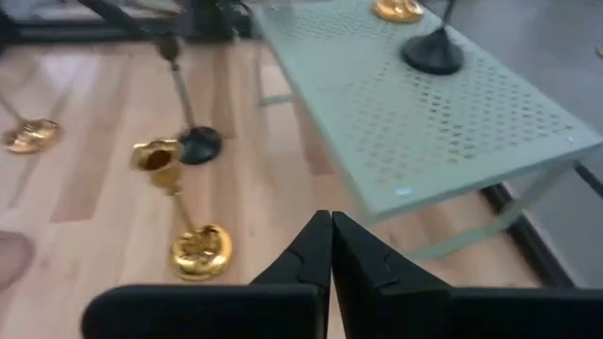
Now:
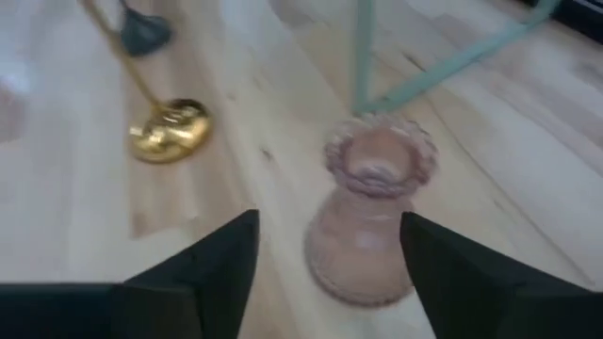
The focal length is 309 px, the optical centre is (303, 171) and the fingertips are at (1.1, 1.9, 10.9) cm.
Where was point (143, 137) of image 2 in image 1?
[178, 257]
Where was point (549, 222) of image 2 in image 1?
out of view
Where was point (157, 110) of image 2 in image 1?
[192, 238]
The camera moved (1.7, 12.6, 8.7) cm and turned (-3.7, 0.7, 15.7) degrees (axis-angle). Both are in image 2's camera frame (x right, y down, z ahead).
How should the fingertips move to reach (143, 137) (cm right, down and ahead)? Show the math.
In image 1: (178, 257)
Lens distortion: small
With the camera's turn undone = (178, 257) rotated by (3.7, -0.7, -15.7) degrees = (201, 267)
Shift in y = 267 - 137 = 130 px
Pixels from centre = 267 - 171 = 96 px
Depth = (focal length * move down - pixels from centre * move ahead) / shift = (309 * 12.6 - 96 * 8.7) / 130 = (3893.4 - 835.2) / 130 = 3058.2 / 130 = 23.5 cm
Right of the camera = (x - centre x) * depth / focal length = (143 - 303) * 23.5 / 309 = -12.2 cm
Down from the camera = (y - centre y) * depth / focal length = (137 - 171) * 23.5 / 309 = -2.6 cm
From the fingertips = (right, down, depth) - fingertips = (-12.2, -2.6, 23.5) - (1.1, 1.9, 10.9) = (-13.3, -4.5, 12.6) cm
Would closing now pinch that exact spot? no
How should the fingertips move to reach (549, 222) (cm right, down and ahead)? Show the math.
In image 1: out of view, so can't triangulate
Estimated depth: about 17.8 cm
Right of the camera: about 14.4 cm
Down from the camera: about 3.0 cm
From the fingertips = (right, down, depth) - fingertips = (14.4, 3.0, 17.8) - (1.1, 1.9, 10.9) = (13.3, 1.1, 6.9) cm
Would closing now pinch that exact spot? no
